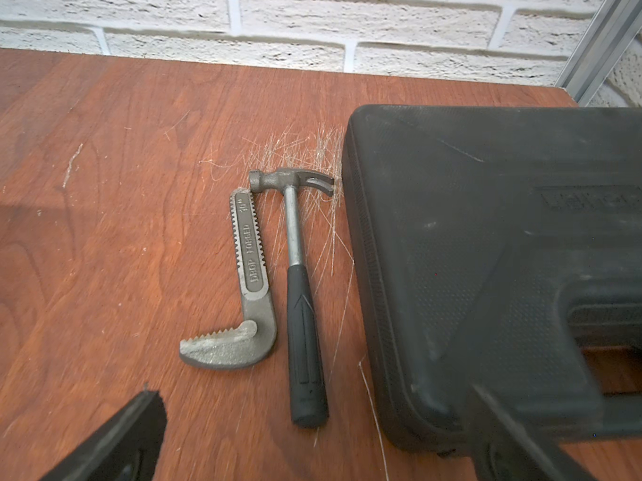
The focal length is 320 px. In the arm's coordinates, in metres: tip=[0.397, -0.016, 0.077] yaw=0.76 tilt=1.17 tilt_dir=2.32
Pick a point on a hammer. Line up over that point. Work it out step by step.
Hammer: pixel (289, 178)
Where the gripper would land: (311, 446)
Offset right in the image ≈ -0.022 m
Offset up in the image ≈ 0.154 m
Image right, in the arm's axes = (cos(yaw), sin(yaw)) = (cos(0.76), sin(0.76)) = (0.725, 0.689)
Image up, in the arm's axes = (-sin(yaw), cos(yaw)) = (-0.689, 0.725)
Move = offset right × image right + offset up × image up = -0.022 × (0.725, 0.689) + 0.154 × (-0.689, 0.725) = (-0.122, 0.096) m
Goal = tip + move = (0.397, -0.016) + (-0.122, 0.096) = (0.275, 0.080) m
Distance to move = √((-0.122)² + 0.096²) = 0.155 m
Already lined up (within 0.02 m)? 0.155 ≥ 0.02, so no
